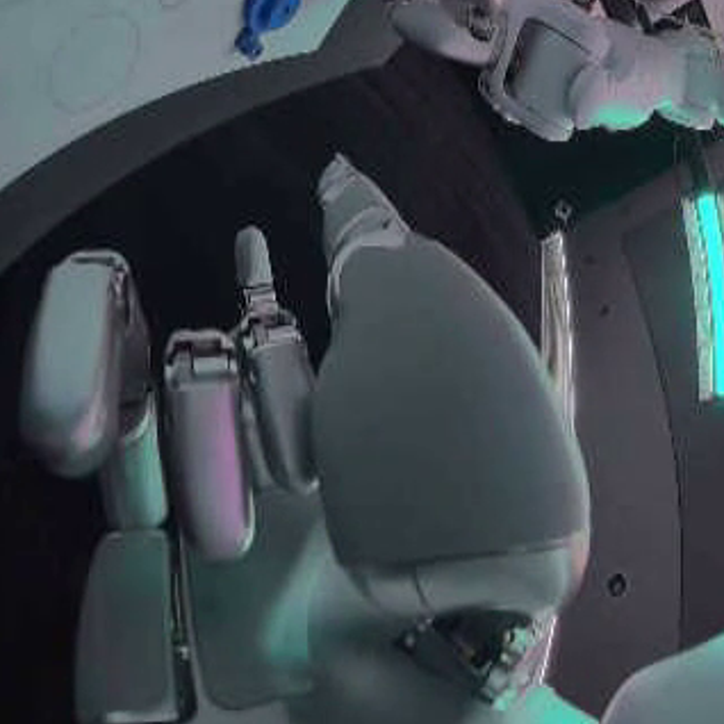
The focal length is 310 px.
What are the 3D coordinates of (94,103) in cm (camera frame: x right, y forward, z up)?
(-17.7, 12.1, 13.0)

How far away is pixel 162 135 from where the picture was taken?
0.226m

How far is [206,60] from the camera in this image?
0.602 feet

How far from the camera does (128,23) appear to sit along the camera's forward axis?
97 millimetres

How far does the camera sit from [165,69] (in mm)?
154

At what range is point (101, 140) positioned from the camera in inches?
6.26

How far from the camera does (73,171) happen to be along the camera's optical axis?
0.153m

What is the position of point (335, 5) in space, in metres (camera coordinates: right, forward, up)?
(-0.024, 0.252, 0.326)

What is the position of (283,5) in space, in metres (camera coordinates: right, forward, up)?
(-0.060, 0.171, 0.228)

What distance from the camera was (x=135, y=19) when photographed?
0.099 metres

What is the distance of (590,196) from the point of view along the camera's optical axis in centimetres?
200.7

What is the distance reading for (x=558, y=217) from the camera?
88.52 inches
